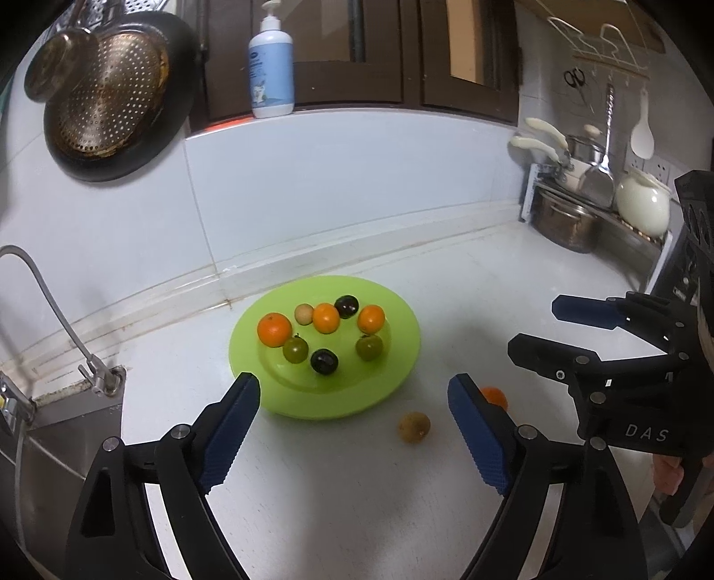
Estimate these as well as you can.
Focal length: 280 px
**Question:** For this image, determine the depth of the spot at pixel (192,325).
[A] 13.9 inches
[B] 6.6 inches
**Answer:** A

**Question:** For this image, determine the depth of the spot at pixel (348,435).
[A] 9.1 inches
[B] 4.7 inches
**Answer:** A

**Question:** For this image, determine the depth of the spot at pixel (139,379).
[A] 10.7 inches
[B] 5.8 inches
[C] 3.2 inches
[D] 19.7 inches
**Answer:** A

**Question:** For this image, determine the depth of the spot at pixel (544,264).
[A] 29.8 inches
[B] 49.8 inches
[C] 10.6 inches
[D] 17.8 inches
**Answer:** D

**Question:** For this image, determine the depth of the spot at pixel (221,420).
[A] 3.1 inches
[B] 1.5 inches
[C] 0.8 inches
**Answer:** A

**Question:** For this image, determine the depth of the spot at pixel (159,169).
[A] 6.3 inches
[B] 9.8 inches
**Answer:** B

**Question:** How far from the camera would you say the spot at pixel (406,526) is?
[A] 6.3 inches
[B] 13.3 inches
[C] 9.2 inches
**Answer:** A

